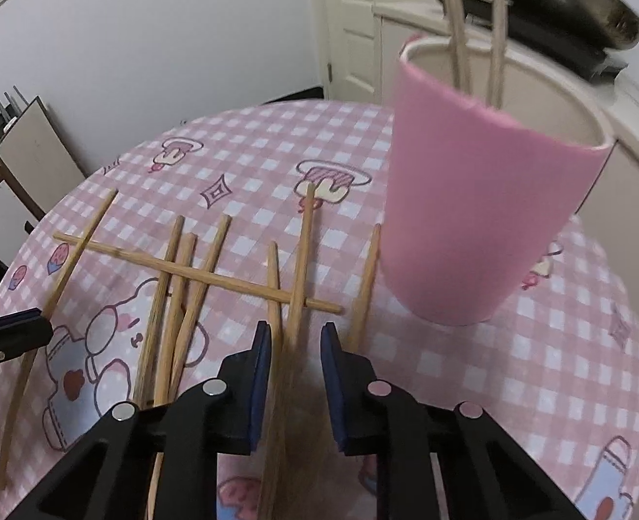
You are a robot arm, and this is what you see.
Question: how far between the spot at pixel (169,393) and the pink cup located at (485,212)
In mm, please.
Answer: Just about 151 millimeters.

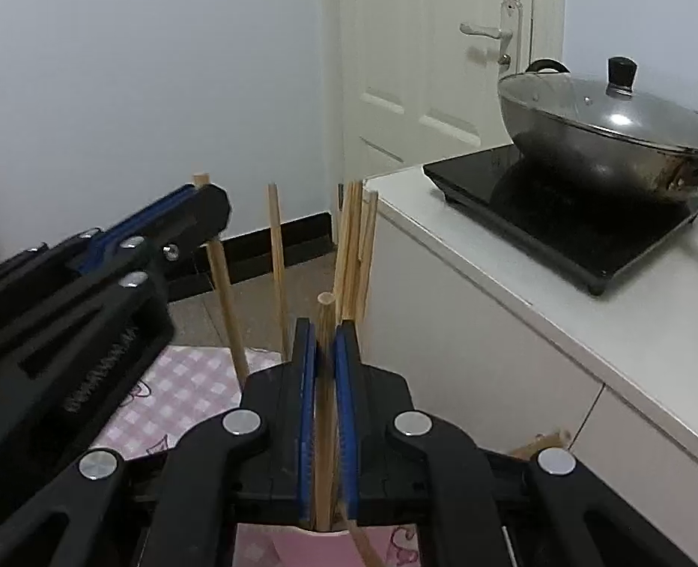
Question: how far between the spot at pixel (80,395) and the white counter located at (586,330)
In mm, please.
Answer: Just about 393 millimeters.

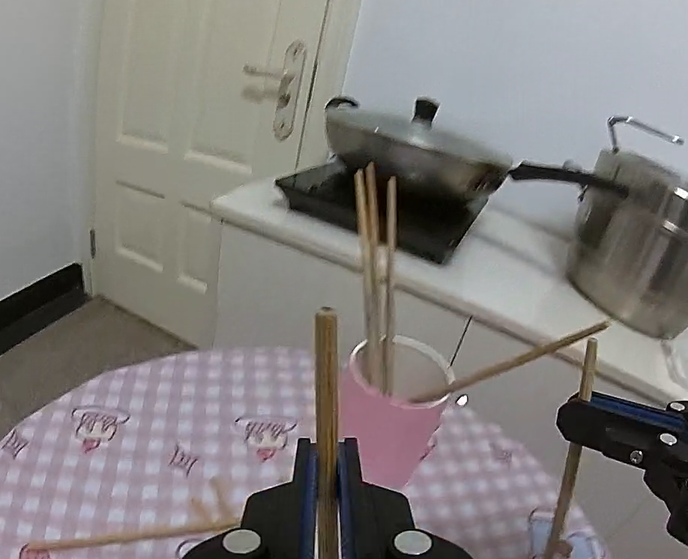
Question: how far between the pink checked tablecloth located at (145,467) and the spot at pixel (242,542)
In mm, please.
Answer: Just about 307 millimeters.

